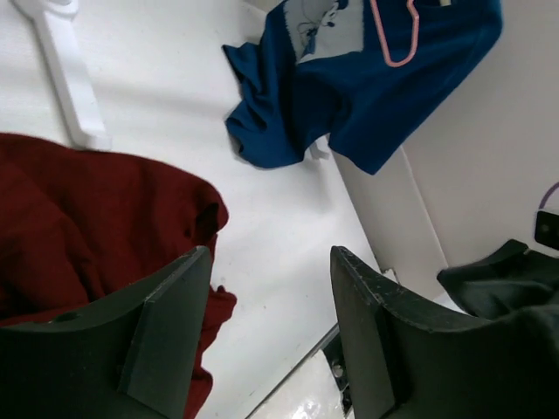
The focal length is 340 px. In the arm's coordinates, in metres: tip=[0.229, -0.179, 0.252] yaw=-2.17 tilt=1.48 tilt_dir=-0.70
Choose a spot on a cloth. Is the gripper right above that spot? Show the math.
Cloth: pixel (92, 222)
Going straight down, the gripper lands at: (63, 334)
Gap right in the picture ≈ -0.014 m, after correcting for the viewing angle (in raw pixels, the point is right of the landing spot)
Gap up in the picture ≈ 0.093 m
Picture right, in the arm's axes = (cos(yaw), sin(yaw)) = (cos(-2.17), sin(-2.17)) = (-0.564, -0.826)
Picture up, in the arm's axes = (-sin(yaw), cos(yaw)) = (0.826, -0.564)
Move = gap right × picture right + gap up × picture up = -0.014 × (-0.564, -0.826) + 0.093 × (0.826, -0.564) = (0.085, -0.041) m
New position = tip + move = (0.229, -0.179) + (0.085, -0.041) = (0.314, -0.220) m
Length of the move = √(0.085² + (-0.041)²) = 0.094 m
Lined up (within 0.02 m)? 0.094 ≥ 0.02, so no
